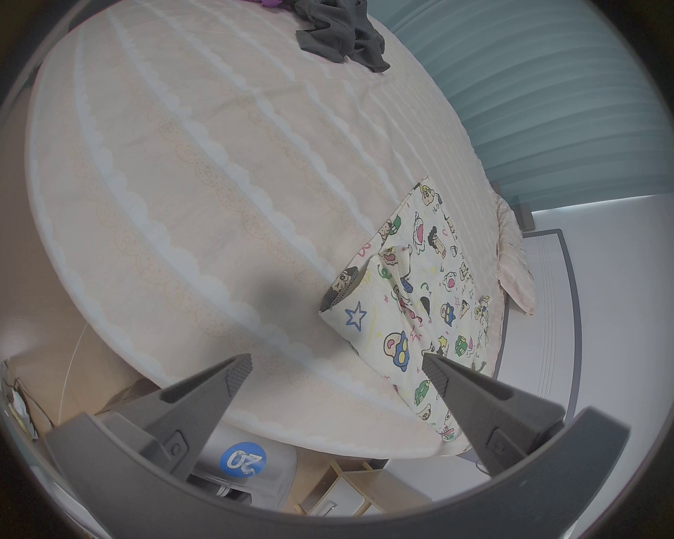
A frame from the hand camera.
1. the depth at the surface at 266,316?
136mm
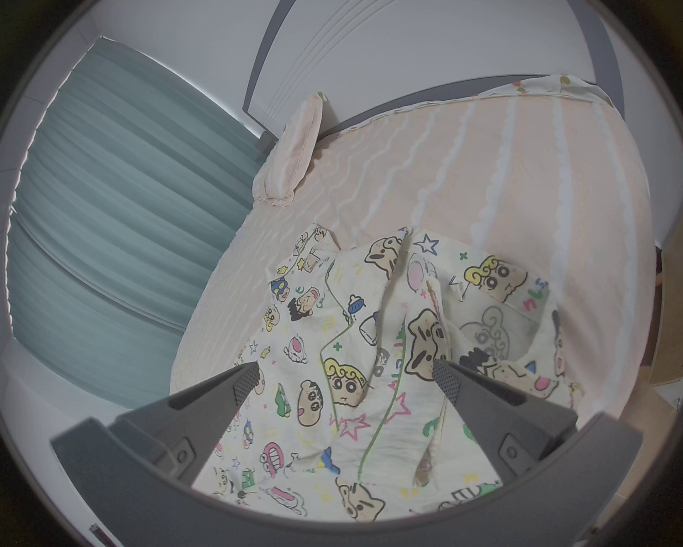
2. the depth at the surface at 266,244?
512mm
